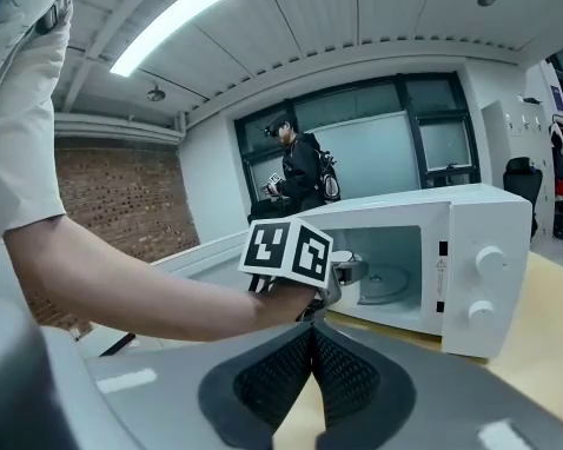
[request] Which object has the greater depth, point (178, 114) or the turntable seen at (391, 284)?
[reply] point (178, 114)
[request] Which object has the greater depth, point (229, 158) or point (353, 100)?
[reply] point (229, 158)
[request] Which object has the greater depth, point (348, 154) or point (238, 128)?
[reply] point (238, 128)
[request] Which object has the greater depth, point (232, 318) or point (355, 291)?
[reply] point (355, 291)
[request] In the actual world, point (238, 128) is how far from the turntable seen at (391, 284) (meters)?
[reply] 3.30
